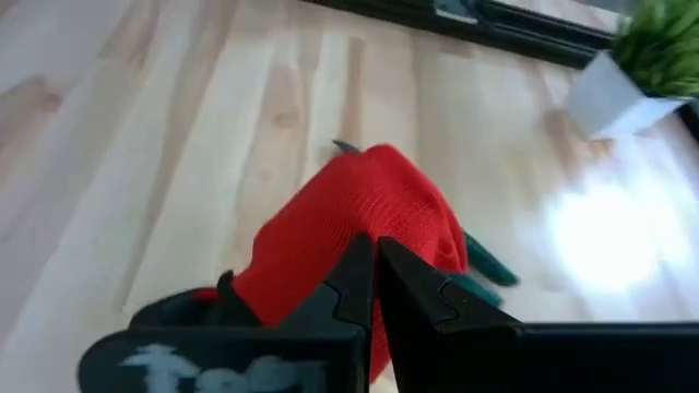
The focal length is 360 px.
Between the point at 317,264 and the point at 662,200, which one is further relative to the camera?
the point at 662,200

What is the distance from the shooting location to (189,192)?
0.236 meters

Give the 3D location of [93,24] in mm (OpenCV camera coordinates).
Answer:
(-215, -143, 295)

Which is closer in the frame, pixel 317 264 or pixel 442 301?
pixel 442 301

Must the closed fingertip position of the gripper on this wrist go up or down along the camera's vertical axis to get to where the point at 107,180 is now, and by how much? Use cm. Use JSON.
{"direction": "up", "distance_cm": 2.7}

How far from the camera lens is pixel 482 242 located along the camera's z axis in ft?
0.881

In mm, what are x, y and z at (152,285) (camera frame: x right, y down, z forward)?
(-112, 52, 201)

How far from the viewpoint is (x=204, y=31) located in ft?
1.060

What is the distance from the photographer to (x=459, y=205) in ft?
0.925

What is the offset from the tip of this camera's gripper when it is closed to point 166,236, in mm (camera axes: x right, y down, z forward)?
(-123, 8, 109)

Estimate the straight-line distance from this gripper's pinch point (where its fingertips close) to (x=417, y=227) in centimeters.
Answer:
1.7

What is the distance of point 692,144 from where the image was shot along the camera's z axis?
0.406 m

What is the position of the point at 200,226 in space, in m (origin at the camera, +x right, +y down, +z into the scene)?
(-0.094, 0.021, 0.226)

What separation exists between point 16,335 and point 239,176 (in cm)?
14.3

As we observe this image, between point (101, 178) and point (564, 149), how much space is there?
1.300ft

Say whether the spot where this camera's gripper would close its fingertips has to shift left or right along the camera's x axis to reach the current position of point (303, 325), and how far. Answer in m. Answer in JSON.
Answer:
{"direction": "left", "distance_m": 0.018}

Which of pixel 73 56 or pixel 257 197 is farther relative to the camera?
pixel 73 56

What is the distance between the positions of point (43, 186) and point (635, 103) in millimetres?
461

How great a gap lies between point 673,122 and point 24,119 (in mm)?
639

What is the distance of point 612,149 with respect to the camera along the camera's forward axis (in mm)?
368

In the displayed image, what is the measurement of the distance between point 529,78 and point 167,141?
1.247ft

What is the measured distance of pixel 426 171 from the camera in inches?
11.55

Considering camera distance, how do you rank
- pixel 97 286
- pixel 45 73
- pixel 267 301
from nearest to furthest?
1. pixel 267 301
2. pixel 97 286
3. pixel 45 73

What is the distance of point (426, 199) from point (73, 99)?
270mm

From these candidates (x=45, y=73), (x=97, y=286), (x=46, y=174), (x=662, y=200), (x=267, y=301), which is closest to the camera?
(x=267, y=301)

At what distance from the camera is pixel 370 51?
0.363 meters

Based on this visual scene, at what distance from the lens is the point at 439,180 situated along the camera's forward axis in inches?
11.48
